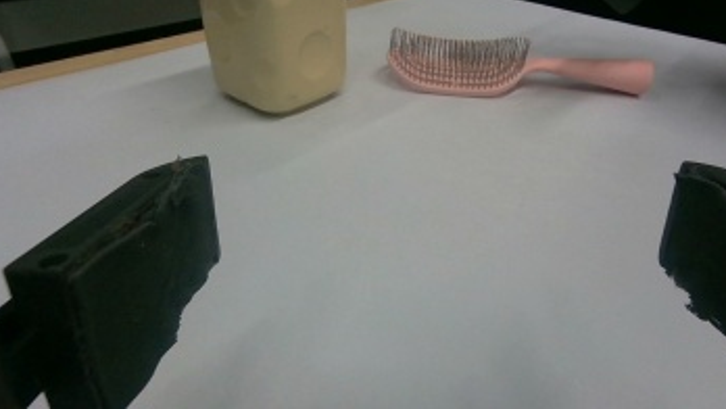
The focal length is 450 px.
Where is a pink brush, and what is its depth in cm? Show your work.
Position in the image: (453, 67)
Endpoints: (388, 59), (652, 77)
Size in the image = √((652 - 388)² + (77 - 59)²) = 265 px
Real size ≈ 22.2 cm
Depth = focal length · real size / size in the image = 450 · 22.2 / 265 = 37.7 cm
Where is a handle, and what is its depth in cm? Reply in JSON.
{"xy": [624, 76], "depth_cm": 38.0}
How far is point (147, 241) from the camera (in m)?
0.069
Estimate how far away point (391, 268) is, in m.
0.210
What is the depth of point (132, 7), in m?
1.577
